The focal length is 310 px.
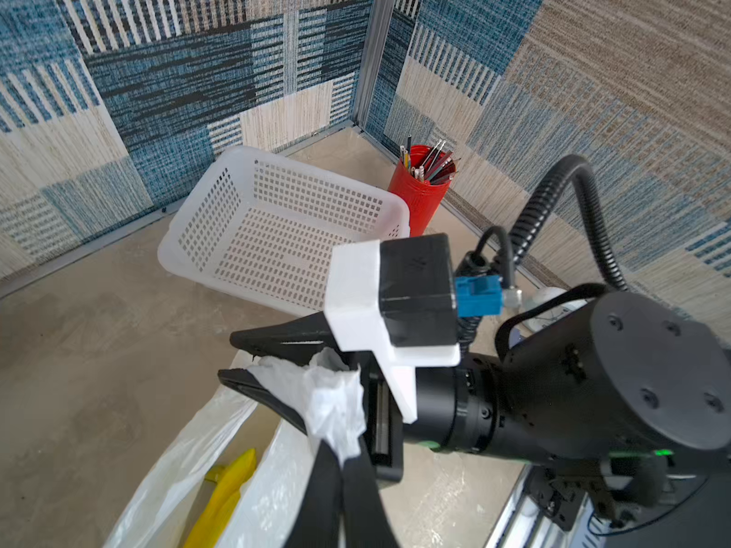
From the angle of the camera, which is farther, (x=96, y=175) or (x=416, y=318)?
(x=96, y=175)

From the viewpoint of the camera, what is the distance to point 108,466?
0.372 m

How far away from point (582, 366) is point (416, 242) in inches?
3.49

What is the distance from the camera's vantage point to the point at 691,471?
0.182m

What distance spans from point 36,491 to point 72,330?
191 millimetres

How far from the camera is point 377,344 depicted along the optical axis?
0.340ft

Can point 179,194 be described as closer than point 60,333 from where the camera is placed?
No

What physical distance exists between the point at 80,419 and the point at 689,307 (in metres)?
0.995

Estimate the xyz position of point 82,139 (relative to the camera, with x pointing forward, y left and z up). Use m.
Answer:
(0.416, 0.414, 0.185)

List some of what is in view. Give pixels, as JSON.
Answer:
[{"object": "banana", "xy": [225, 489]}]

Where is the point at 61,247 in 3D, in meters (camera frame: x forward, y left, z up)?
(0.486, 0.518, 0.043)

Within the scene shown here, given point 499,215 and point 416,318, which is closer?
point 416,318

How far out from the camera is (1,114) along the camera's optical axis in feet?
1.105

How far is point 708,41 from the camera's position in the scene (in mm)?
416

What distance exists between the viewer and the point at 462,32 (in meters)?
0.590

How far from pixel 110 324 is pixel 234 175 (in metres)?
0.304

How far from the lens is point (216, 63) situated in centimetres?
49.1

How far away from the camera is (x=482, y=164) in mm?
711
